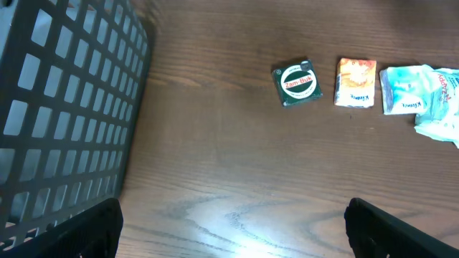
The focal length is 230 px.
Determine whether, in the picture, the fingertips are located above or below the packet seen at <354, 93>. below
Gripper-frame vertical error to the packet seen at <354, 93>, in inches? down by 1.4
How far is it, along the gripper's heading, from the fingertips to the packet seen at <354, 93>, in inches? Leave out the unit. 11.0
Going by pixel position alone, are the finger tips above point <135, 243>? yes
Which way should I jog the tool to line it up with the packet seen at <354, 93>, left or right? right
